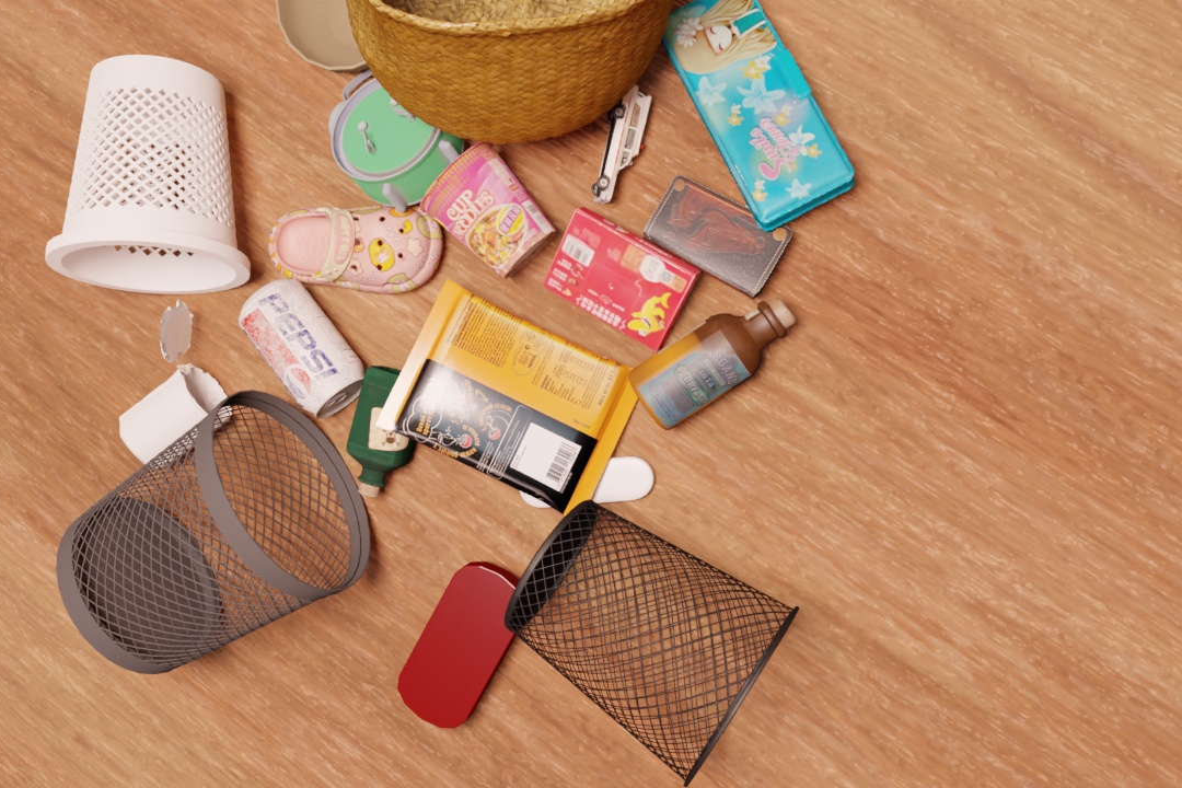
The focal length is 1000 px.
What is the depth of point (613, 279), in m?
0.956
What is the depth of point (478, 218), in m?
0.933
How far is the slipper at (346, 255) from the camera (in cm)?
102.8
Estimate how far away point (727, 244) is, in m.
0.932
